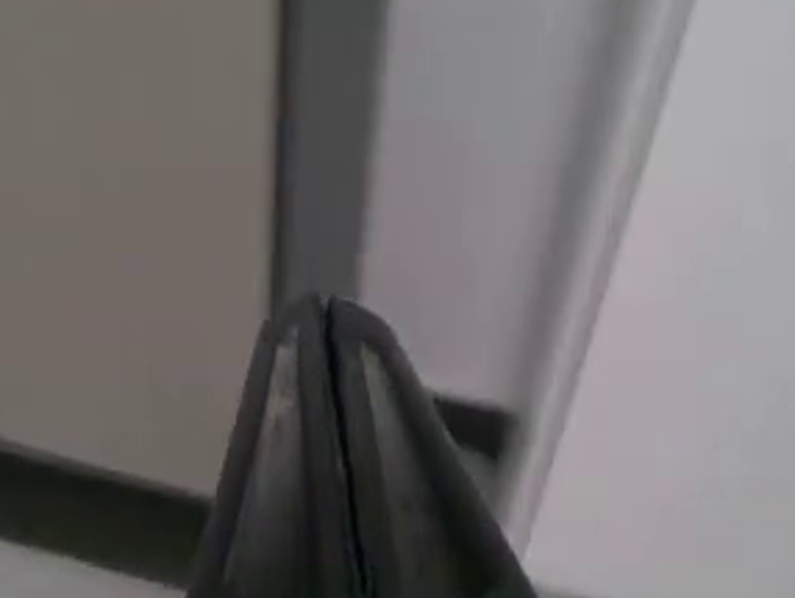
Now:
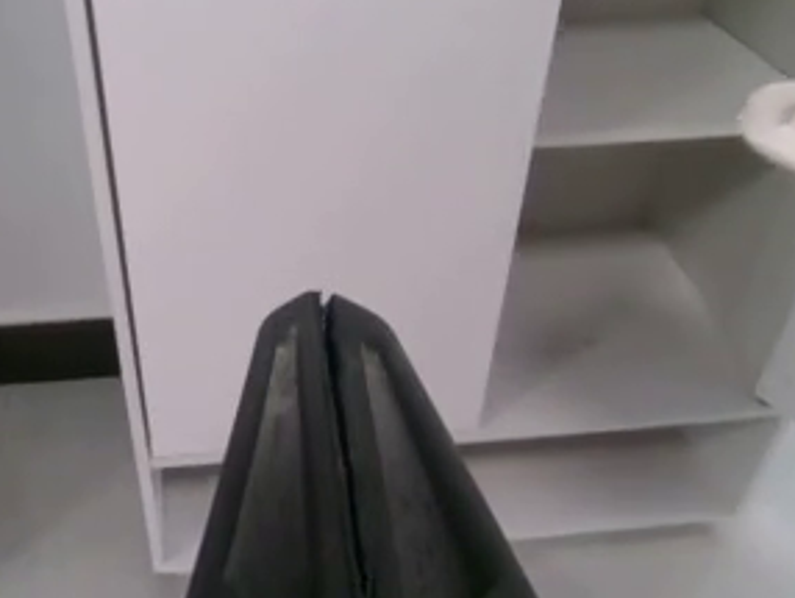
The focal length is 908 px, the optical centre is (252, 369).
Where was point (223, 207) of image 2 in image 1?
[700, 364]
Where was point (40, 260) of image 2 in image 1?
[435, 312]
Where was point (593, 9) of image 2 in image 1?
out of view
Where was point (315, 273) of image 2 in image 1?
[772, 448]
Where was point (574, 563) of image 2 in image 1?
out of view
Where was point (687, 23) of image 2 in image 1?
out of view
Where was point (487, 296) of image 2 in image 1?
out of view
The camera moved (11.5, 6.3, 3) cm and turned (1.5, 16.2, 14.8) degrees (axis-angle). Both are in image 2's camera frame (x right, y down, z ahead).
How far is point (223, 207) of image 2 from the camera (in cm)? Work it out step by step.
Match in image 1: (700, 364)
Lens distortion: small
With the camera's turn undone = (700, 364) rotated by (-1.5, -16.2, -14.8) degrees = (404, 314)
Parallax in x = 404 - 223 = 181 px
Pixels from centre = 404 - 252 = 152 px
Depth = (focal length * move right - pixels from centre * move ahead) / parallax = (908 * 11.5 - 152 * 3) / 181 = (10442 - 456) / 181 = 9986 / 181 = 55.2 cm
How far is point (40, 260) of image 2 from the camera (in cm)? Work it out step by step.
Match in image 1: (435, 312)
Lens distortion: small
With the camera's turn undone = (435, 312) rotated by (-1.5, -16.2, -14.8) degrees = (161, 325)
Parallax in x = 161 - 40 = 121 px
Pixels from centre = 161 - 252 = -91 px
Depth = (focal length * move right - pixels from centre * move ahead) / parallax = (908 * 11.5 - (-91) * 3) / 121 = (10442 - (-273)) / 121 = 10715 / 121 = 88.6 cm
